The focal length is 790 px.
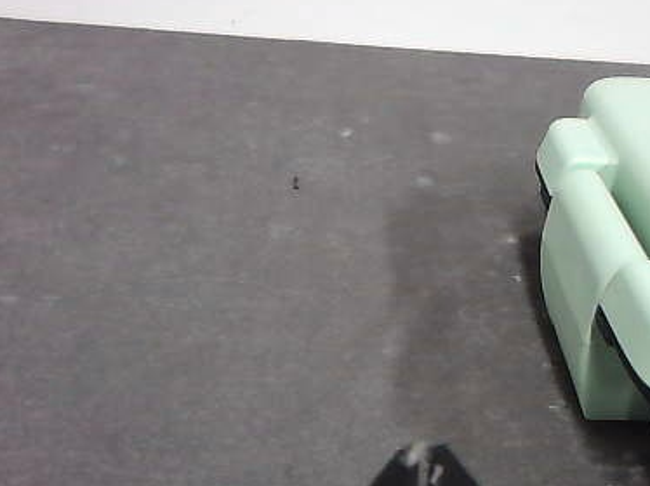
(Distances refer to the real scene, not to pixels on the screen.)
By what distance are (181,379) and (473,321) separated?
12.9 cm

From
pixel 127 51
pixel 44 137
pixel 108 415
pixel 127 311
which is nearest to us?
pixel 108 415

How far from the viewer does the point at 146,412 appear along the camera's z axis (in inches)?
11.77

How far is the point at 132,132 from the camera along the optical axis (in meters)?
0.516

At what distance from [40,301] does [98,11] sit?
1.345 feet

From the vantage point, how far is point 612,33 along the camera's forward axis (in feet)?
2.269

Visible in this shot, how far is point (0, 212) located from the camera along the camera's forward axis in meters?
0.424

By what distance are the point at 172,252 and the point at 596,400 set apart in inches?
8.41

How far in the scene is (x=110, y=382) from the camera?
0.313 meters

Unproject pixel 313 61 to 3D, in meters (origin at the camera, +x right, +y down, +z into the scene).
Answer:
(-0.008, -0.147, 0.655)

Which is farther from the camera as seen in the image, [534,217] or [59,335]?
[534,217]

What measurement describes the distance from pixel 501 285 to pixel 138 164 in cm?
22.7

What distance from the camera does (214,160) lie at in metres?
0.488

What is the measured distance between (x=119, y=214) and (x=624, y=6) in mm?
485

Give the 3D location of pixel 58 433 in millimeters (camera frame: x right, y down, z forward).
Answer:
(-93, 67, 290)

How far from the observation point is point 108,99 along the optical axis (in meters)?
0.562

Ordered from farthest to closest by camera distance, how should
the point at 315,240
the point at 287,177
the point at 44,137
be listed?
the point at 44,137 > the point at 287,177 > the point at 315,240

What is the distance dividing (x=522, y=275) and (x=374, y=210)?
0.312 ft

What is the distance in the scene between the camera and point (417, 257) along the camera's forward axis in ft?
1.302

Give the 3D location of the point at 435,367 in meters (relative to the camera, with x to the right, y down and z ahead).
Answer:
(0.046, 0.052, 0.323)

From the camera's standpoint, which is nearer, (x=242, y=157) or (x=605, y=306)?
(x=605, y=306)

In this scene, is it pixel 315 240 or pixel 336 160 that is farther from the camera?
pixel 336 160

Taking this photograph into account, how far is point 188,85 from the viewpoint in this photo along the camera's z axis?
1.946 ft
